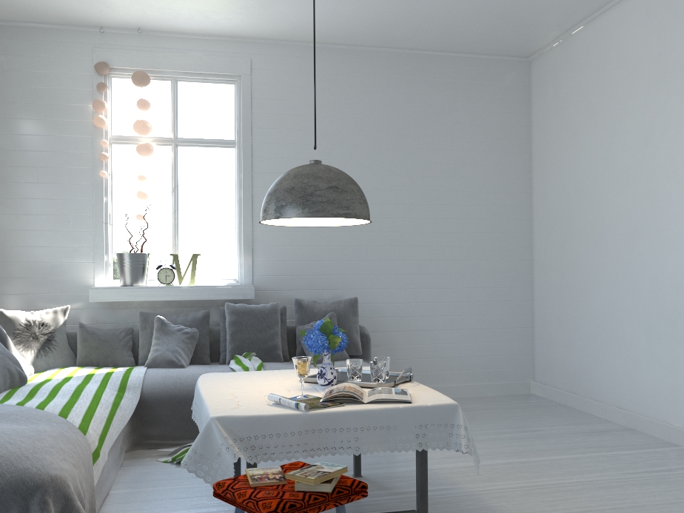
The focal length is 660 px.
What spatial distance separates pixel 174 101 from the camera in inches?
256

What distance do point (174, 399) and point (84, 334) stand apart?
1.25 metres

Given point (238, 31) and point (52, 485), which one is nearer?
point (52, 485)

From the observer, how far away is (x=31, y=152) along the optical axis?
6177mm

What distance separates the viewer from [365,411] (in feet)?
9.37

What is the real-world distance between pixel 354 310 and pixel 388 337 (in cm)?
71

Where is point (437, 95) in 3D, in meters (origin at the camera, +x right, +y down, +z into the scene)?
(1.02, -1.72, 7.03)

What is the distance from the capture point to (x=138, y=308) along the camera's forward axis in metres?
6.33

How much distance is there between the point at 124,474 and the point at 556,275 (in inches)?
177

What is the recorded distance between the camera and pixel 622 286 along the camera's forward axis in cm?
561

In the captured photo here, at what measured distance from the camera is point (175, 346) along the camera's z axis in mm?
5630

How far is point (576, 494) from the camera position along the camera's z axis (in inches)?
150

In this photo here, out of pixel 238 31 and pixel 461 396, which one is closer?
pixel 238 31

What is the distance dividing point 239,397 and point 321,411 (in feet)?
1.91

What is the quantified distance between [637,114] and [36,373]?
17.6ft

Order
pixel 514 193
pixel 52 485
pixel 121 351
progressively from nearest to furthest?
1. pixel 52 485
2. pixel 121 351
3. pixel 514 193

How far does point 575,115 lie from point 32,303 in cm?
545

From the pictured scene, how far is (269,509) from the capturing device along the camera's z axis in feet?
6.98

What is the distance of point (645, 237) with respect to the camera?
5.33 m

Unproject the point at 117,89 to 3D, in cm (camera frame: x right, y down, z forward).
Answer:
(-217, -161, 642)

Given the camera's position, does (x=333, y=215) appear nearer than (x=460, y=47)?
Yes

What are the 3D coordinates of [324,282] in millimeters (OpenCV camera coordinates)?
(-177, 265, 6707)

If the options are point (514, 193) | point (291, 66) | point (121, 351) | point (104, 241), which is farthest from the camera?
point (514, 193)
